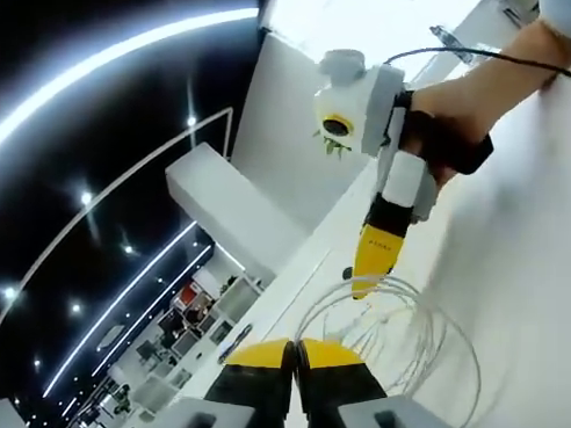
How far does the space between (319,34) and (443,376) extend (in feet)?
8.913

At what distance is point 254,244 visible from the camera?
8.885 ft

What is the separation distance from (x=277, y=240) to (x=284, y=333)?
245.6 cm

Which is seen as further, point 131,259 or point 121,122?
point 131,259

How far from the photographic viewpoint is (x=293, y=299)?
19.07 inches

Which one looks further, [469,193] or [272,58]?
[272,58]

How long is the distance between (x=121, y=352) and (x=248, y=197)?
493.7cm

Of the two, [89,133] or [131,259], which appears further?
[131,259]

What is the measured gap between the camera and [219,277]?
481.3 cm

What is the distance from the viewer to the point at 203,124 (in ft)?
9.865

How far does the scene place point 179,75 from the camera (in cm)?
211.3

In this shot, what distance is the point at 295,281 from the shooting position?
63.0cm

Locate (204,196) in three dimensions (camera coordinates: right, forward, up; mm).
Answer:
(-960, 2813, 213)

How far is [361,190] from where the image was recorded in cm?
84.6

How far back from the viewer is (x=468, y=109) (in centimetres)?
13.4

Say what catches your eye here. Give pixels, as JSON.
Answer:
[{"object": "white desktop", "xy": [556, 283]}]

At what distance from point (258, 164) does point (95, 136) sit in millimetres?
2583

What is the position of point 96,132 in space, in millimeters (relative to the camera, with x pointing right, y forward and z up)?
(-1831, 1767, 817)
